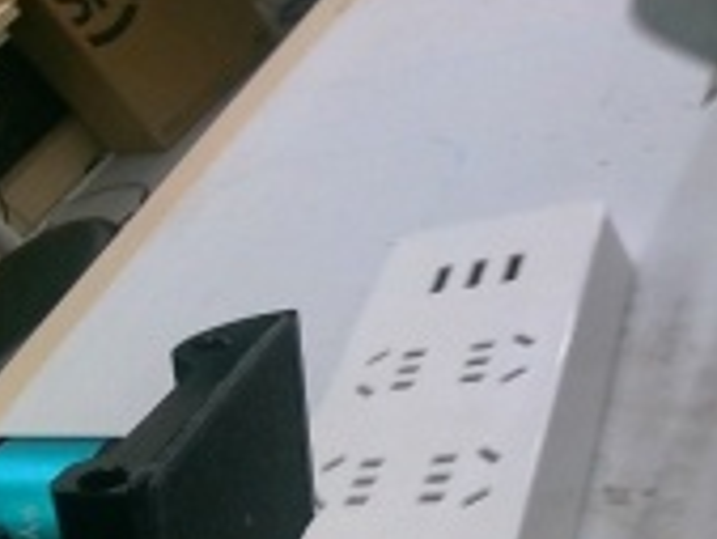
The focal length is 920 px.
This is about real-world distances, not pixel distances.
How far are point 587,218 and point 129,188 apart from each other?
248.6 centimetres

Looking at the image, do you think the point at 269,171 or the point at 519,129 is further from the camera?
the point at 269,171

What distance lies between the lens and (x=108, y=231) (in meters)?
1.254

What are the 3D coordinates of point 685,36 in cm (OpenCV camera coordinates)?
(5.6, -4.0, 15.4)

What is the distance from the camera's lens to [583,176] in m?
0.373

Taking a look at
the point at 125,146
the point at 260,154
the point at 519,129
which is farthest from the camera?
the point at 125,146

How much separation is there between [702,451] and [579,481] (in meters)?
0.036

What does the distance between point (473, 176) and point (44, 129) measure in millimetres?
2635

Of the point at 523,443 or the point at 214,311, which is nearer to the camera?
the point at 523,443

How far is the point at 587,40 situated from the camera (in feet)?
1.496

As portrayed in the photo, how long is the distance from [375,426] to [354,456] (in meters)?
0.011

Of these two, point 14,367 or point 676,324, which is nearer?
point 676,324

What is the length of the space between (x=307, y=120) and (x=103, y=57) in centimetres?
225.2

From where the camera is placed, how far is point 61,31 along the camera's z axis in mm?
2622

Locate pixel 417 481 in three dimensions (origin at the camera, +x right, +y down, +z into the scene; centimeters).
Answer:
(1.7, 5.9, 25.1)

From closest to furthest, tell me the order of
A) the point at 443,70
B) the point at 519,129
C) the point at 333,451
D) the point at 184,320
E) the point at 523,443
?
the point at 523,443 < the point at 333,451 < the point at 519,129 < the point at 184,320 < the point at 443,70

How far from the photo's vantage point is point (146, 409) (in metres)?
0.417

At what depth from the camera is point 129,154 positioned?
9.463 ft

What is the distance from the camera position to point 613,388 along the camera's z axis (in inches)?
10.90

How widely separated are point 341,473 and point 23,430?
0.245 meters

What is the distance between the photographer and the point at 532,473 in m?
0.232

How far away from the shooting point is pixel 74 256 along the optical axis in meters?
1.227

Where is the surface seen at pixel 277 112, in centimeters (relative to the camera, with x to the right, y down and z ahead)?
(-4.5, -9.5, 59.3)
